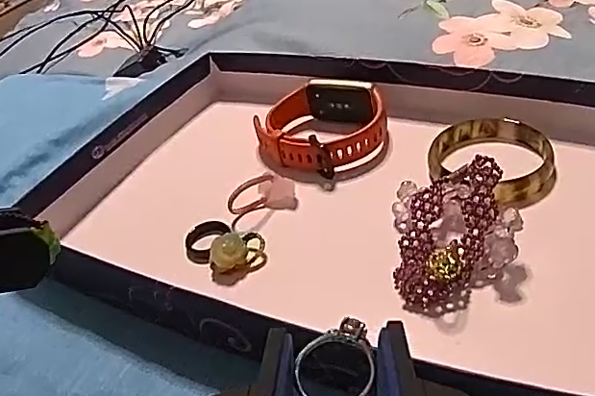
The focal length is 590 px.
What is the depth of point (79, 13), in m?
0.964
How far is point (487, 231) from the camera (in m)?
0.224
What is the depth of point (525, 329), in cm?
20.2
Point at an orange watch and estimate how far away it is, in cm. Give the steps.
Location: (330, 102)
Edge pixels: (270, 161), (380, 95)
Size in the image = √((380 − 270)² + (161 − 95)²) = 128 px
Physical size ≈ 6.9 cm
Depth = focal length × physical size ÷ size in the image = 590 × 6.9 ÷ 128 = 31.8 cm
